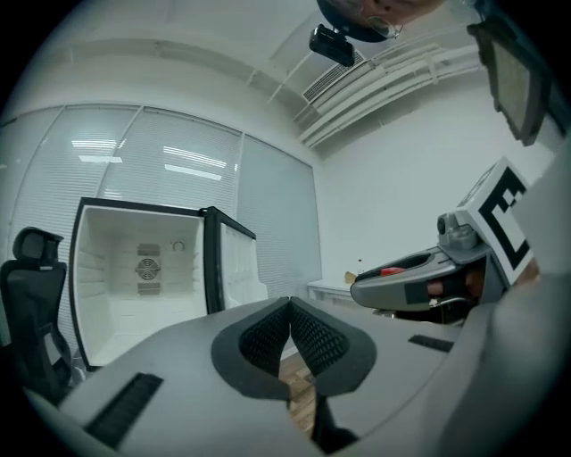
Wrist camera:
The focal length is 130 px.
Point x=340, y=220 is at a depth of 1.72 m.
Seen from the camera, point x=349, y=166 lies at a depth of 1.68 m.
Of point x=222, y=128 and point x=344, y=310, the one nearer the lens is point x=344, y=310.
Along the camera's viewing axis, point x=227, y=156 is 1.11 m out.
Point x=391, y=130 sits 1.21 m from the camera.
